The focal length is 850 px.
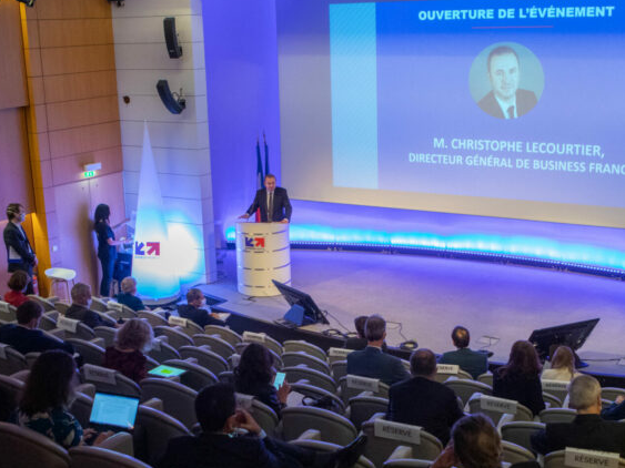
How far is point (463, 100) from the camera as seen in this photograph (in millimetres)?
11945

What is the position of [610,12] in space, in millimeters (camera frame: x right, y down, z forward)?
(3742, -2781, 10637)

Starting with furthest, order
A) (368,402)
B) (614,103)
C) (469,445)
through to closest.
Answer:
(614,103), (368,402), (469,445)

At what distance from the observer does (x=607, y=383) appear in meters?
8.35

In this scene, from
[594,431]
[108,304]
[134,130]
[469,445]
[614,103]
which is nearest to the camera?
[469,445]

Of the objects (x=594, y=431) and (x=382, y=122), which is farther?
(x=382, y=122)

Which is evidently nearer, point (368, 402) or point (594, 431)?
point (594, 431)

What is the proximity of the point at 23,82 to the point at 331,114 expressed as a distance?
448 cm

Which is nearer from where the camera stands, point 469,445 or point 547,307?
point 469,445

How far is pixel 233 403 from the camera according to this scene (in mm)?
3411

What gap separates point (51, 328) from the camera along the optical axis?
23.6ft

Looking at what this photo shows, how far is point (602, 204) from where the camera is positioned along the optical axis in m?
11.2

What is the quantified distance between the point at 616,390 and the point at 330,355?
7.82ft

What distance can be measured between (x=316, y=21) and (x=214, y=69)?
1.71 metres

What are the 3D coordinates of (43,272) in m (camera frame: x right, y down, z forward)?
(-3.69, 0.53, 11.76)

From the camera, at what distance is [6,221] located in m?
11.4

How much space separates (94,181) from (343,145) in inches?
148

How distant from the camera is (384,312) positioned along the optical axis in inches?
424

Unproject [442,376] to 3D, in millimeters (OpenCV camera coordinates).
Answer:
(939, 1031, 6057)

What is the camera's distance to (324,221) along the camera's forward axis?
570 inches

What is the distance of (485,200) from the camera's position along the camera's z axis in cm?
1206

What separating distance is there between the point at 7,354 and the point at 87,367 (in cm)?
72

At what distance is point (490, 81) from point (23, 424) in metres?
9.29
